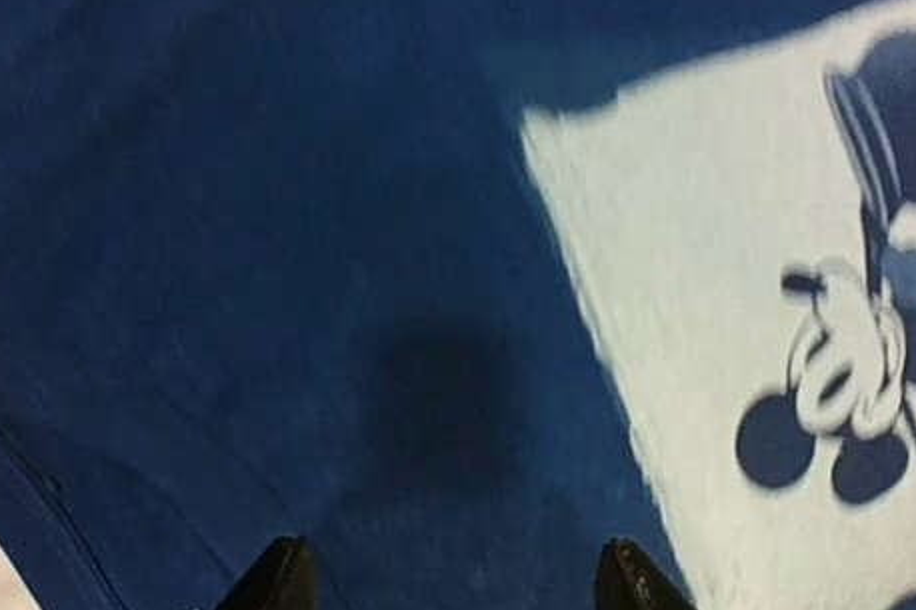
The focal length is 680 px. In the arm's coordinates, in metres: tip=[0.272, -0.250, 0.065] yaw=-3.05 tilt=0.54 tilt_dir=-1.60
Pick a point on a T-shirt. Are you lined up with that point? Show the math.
T-shirt: pixel (473, 167)
Spot straight below the gripper: (436, 471)
Gap right in the picture ≈ 0.009 m
Gap up in the picture ≈ 0.073 m
Picture right, in the arm's axes = (cos(yaw), sin(yaw)) = (cos(-3.05), sin(-3.05)) = (-0.996, -0.091)
Picture up, in the arm's axes = (-sin(yaw), cos(yaw)) = (0.091, -0.996)
Move = gap right × picture right + gap up × picture up = 0.009 × (-0.996, -0.091) + 0.073 × (0.091, -0.996) = (-0.002, -0.074) m
Goal = tip + move = (0.272, -0.250) + (-0.002, -0.074) = (0.270, -0.324) m
Distance to move = √((-0.002)² + (-0.074)²) = 0.074 m
Lined up (within 0.02 m)? 0.074 ≥ 0.02, so no
